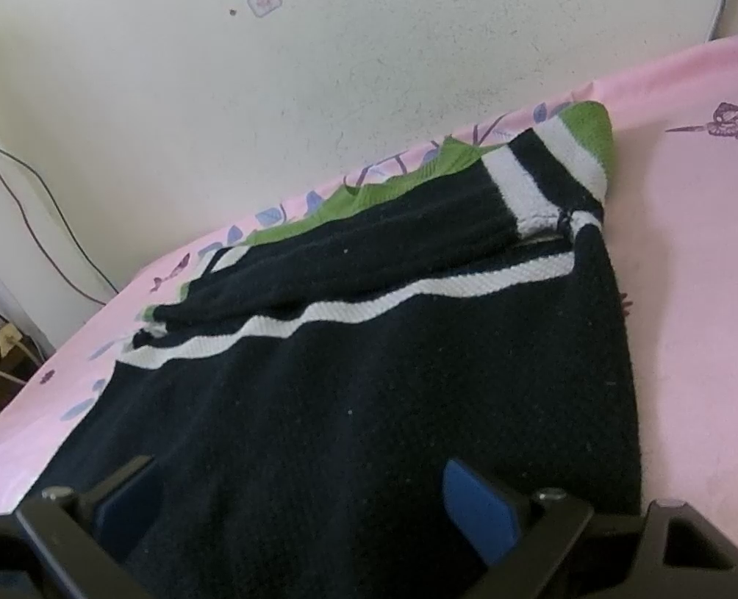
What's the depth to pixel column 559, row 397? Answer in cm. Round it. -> Approximately 15 cm
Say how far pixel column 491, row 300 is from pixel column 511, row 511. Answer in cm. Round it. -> Approximately 13 cm
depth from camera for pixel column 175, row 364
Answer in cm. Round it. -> Approximately 32 cm
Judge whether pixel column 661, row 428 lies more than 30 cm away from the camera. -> No
